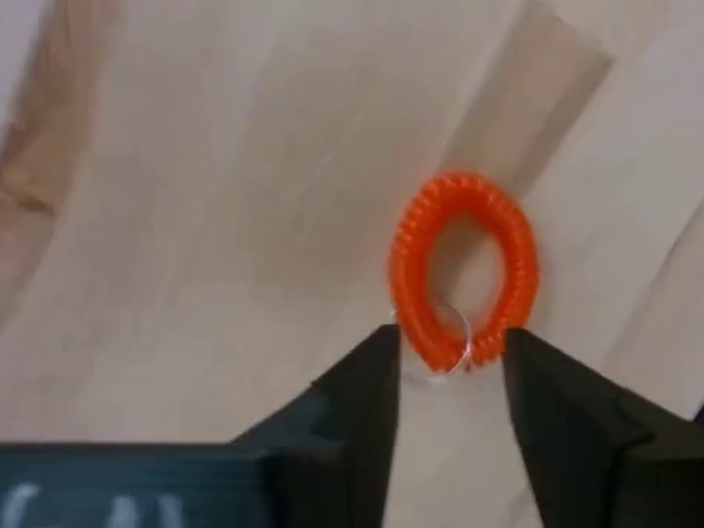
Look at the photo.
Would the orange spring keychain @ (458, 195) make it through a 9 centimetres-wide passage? Yep
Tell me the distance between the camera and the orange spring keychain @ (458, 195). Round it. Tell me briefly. Roughly 13 centimetres.
